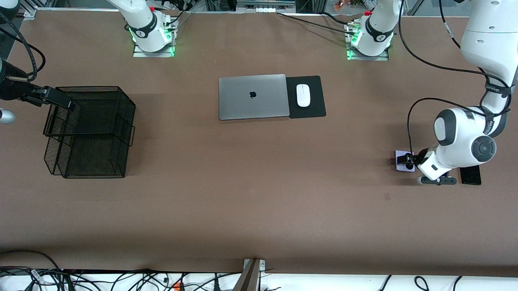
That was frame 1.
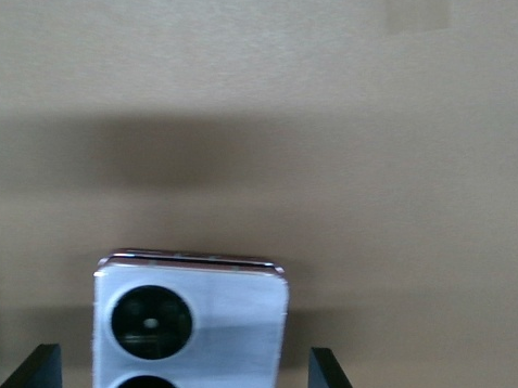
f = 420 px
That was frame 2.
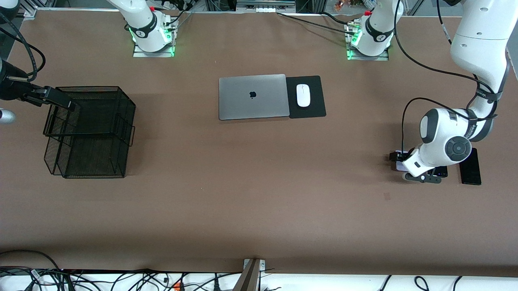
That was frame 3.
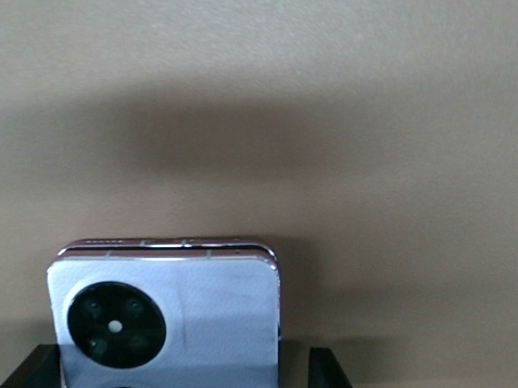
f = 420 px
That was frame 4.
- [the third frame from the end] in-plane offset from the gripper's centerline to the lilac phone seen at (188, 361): 0.1 centimeters to the right, then 0.4 centimeters down.
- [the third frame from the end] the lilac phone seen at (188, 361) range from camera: 16.8 centimeters.
